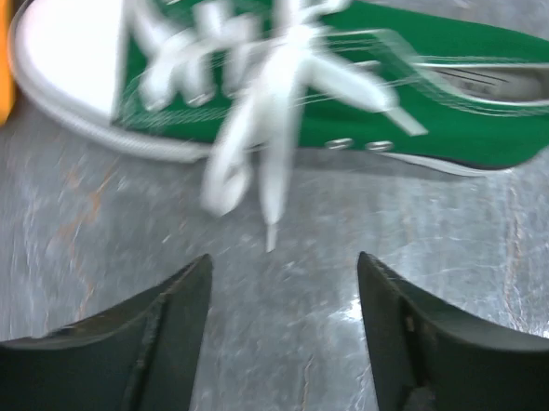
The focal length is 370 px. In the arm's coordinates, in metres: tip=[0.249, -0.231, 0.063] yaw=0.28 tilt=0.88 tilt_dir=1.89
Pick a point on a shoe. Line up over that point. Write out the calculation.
Shoe: pixel (337, 72)
Going straight down, the gripper lands at: (289, 251)
Error right in the picture ≈ 0.020 m
Error up in the picture ≈ 0.070 m
Picture right, in the arm's axes = (cos(yaw), sin(yaw)) = (cos(0.28), sin(0.28)) = (0.961, 0.276)
Picture up, in the arm's axes = (-sin(yaw), cos(yaw)) = (-0.276, 0.961)
Move = error right × picture right + error up × picture up = 0.020 × (0.961, 0.276) + 0.070 × (-0.276, 0.961) = (0.000, 0.073) m
New position = tip + move = (0.249, -0.231) + (0.000, 0.073) = (0.249, -0.158) m
Distance to move = √(0.000² + 0.073²) = 0.073 m
Lined up to begin with (within 0.02 m)? 0.073 ≥ 0.02, so no
